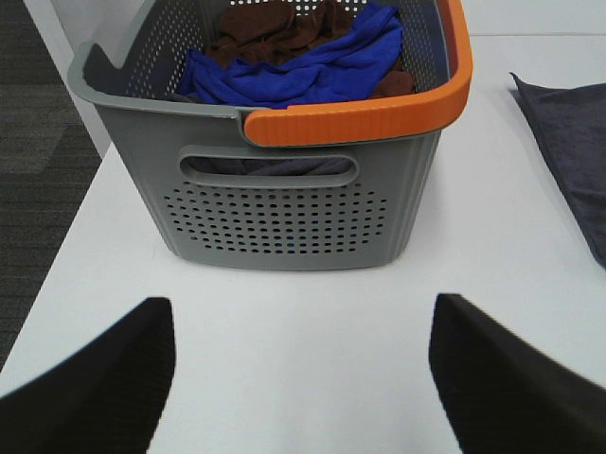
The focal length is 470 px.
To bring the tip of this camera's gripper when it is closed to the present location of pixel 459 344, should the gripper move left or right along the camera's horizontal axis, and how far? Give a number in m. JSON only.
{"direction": "right", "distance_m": 0.035}

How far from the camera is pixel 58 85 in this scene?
1.994 meters

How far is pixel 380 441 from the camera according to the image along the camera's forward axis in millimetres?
330

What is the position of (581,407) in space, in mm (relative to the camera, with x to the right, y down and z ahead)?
(42, 30, 70)

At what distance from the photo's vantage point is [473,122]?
558 mm

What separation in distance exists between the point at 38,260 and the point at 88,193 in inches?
41.90

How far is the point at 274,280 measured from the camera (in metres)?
0.420

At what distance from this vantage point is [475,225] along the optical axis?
45.4 centimetres

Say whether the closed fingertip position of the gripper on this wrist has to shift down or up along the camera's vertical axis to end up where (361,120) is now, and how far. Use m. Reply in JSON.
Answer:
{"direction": "up", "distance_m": 0.081}

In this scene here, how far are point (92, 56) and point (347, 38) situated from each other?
0.296m

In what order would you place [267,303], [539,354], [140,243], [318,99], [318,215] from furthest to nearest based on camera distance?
[318,99], [140,243], [267,303], [318,215], [539,354]

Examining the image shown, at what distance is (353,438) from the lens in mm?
331

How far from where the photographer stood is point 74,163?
166.6cm

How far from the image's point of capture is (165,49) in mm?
474

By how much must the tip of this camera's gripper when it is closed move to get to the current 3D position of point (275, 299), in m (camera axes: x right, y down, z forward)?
(-0.023, 0.050, 0.287)

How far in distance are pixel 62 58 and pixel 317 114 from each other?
413 millimetres

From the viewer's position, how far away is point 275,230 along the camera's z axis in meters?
0.371

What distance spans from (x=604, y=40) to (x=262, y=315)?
62.9 centimetres

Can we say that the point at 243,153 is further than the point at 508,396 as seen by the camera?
Yes

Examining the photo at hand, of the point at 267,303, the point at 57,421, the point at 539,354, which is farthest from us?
the point at 267,303

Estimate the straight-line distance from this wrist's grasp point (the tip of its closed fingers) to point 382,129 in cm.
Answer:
17.9

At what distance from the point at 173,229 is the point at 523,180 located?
0.356 metres

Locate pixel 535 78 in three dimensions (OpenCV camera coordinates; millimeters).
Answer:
(305, -167, 614)

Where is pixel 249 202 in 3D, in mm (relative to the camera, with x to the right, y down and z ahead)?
(-38, -3, 342)

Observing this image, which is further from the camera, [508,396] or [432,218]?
[432,218]

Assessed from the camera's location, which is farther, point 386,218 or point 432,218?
point 432,218

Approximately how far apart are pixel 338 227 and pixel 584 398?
0.960 feet
